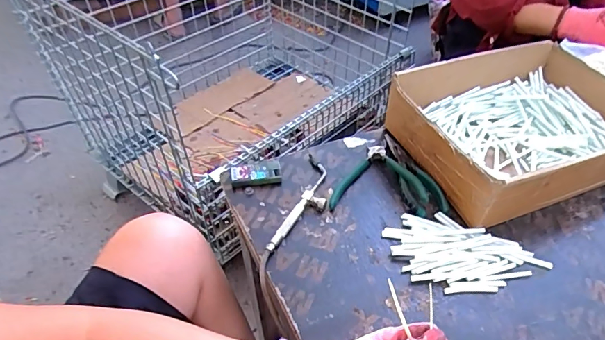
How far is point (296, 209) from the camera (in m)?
0.538
